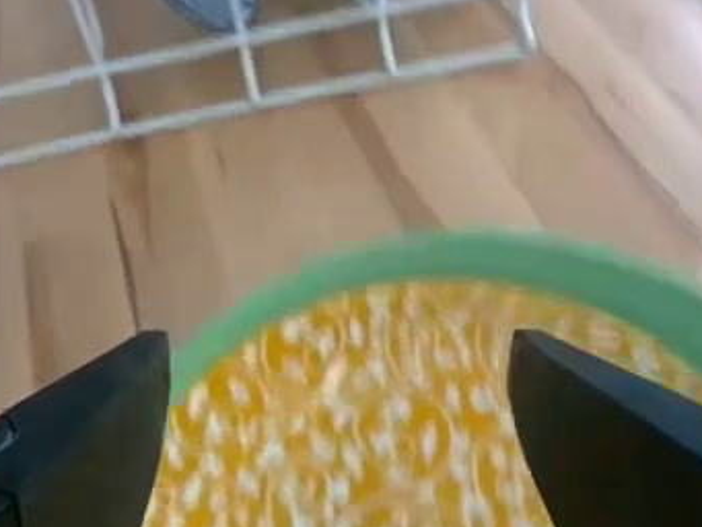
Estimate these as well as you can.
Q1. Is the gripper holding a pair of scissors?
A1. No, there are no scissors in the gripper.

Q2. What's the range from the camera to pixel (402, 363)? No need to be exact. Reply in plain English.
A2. In this image, the depth of pixel (402, 363) is roughly 0.24 meters.

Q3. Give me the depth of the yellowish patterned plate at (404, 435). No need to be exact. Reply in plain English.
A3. The picture puts the yellowish patterned plate at (404, 435) at a depth of 0.23 meters.

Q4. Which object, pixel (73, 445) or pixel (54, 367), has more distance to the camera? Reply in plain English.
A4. For pixel (73, 445) versus pixel (54, 367), the deeper object is pixel (54, 367).

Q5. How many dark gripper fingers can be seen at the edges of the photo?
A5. There are two dark gripper fingers.

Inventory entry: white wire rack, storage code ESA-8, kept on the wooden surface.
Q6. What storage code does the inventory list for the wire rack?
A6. Storage code ESA-8

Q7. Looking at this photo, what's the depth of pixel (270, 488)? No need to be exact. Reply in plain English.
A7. Relative to the camera, pixel (270, 488) sits at a depth of 0.22 meters.

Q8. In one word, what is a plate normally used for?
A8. Eating

